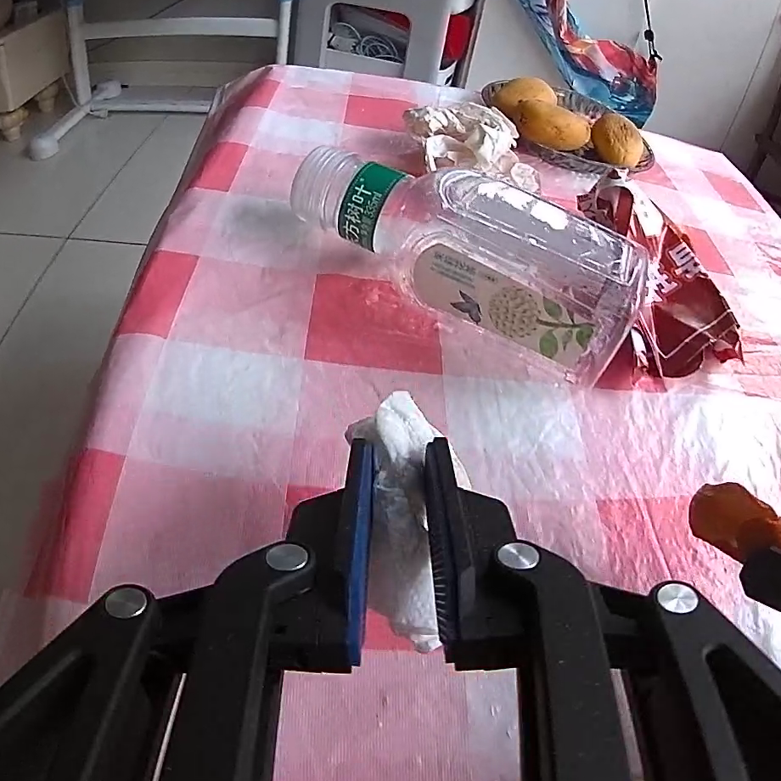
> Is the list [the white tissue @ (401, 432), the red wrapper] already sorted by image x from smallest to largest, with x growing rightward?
yes
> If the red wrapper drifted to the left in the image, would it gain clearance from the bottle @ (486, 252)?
no
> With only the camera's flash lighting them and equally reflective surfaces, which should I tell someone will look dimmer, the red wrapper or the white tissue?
the red wrapper
